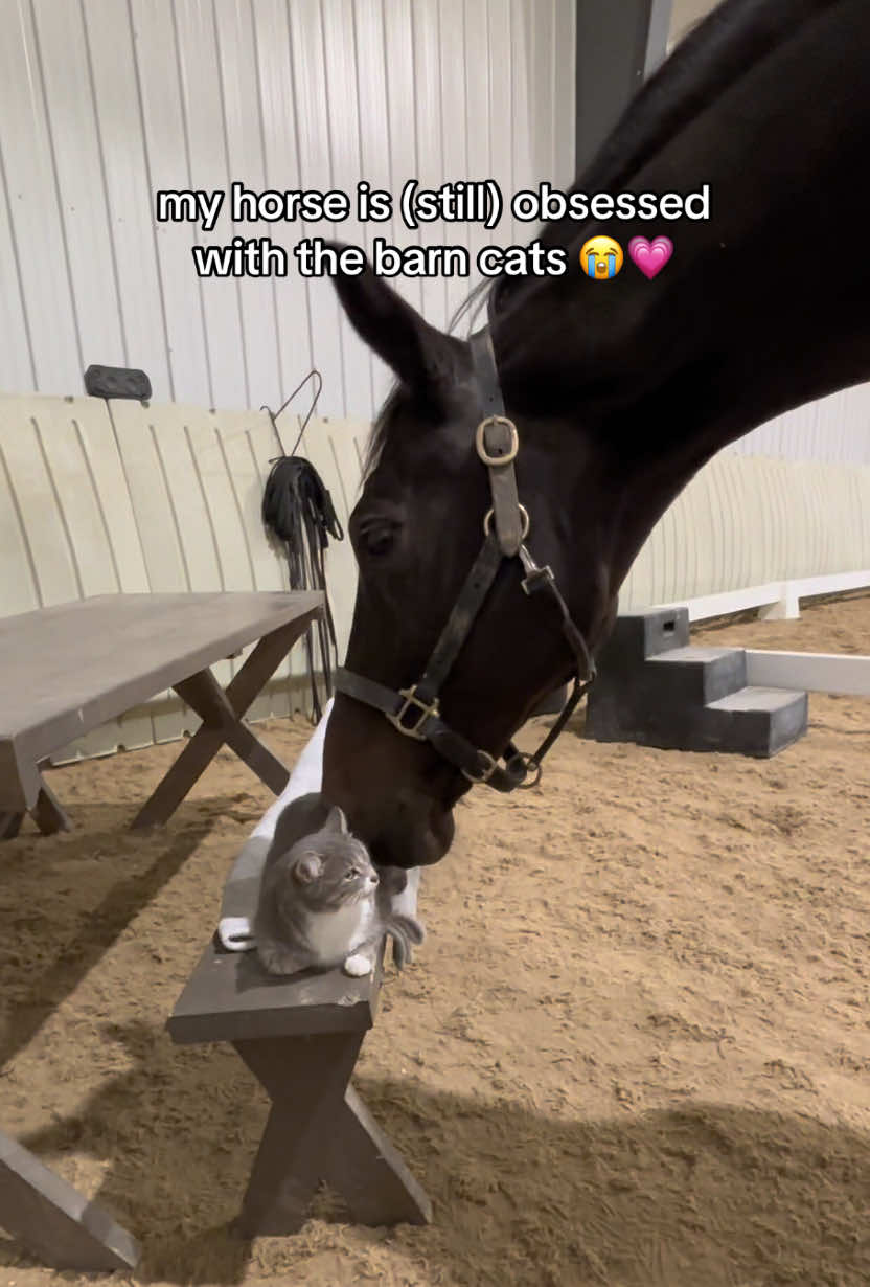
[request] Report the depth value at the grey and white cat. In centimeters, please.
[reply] 95.4
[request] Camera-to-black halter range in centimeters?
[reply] 99.5
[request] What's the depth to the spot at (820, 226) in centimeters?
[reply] 89.0
